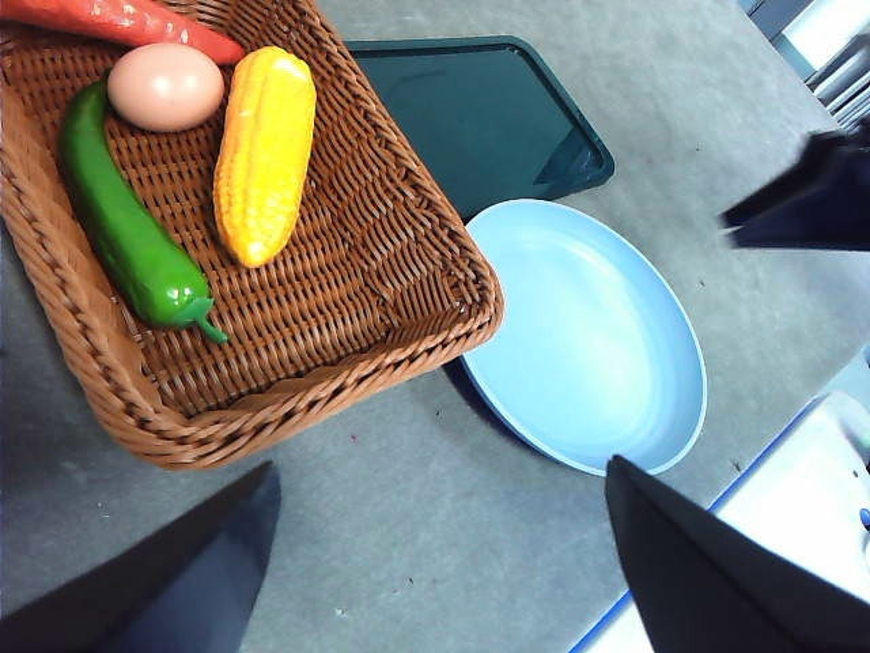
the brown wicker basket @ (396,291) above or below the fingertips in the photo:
above
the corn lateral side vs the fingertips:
left
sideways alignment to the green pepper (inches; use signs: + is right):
-5.5
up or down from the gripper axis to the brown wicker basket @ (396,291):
down
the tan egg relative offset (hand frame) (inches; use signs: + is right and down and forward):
-5.6, -3.0, 9.2
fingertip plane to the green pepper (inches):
6.6
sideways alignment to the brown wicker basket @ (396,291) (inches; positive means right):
-1.1
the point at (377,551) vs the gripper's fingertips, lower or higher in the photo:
lower
